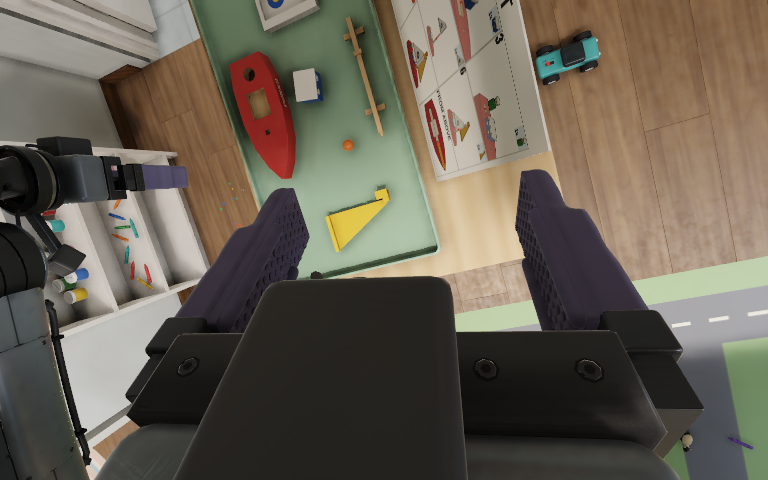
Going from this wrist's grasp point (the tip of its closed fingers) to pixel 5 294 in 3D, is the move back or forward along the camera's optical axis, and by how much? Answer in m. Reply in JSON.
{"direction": "forward", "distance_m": 0.157}

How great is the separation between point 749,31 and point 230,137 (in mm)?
1911

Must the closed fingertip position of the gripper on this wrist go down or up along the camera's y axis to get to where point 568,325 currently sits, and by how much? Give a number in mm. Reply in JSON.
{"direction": "down", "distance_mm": 37}

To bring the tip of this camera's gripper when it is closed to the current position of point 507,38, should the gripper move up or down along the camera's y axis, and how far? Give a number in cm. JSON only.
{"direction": "up", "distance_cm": 20.7}

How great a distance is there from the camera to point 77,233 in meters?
1.230

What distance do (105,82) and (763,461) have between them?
314.8 centimetres

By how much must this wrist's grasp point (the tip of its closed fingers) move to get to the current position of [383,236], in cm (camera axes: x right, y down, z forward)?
(-1.0, 0.8, 55.9)

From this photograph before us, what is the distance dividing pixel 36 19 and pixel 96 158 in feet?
4.540

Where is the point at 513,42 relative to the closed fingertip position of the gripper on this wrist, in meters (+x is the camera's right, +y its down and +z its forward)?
(0.131, -0.199, 0.228)

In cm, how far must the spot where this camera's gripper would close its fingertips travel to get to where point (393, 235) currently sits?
55.4

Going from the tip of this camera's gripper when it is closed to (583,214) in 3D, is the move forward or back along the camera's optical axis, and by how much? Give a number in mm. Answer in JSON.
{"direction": "back", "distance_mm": 44}

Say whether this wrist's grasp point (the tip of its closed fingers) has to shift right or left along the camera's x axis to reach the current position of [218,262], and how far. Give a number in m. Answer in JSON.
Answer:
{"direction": "left", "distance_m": 0.065}

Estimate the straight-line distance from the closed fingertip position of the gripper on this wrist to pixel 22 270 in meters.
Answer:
0.374

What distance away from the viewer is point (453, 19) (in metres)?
0.475

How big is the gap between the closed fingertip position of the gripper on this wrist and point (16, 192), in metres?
0.394

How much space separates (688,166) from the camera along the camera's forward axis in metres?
1.209

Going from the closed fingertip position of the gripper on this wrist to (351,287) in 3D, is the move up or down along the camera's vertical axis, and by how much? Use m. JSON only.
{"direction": "down", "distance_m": 0.022}

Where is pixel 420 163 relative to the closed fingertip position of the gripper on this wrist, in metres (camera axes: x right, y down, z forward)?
(0.060, -0.131, 0.521)

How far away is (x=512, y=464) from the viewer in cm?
5.3

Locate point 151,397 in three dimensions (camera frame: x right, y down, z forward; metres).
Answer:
(-0.046, 0.031, 0.070)
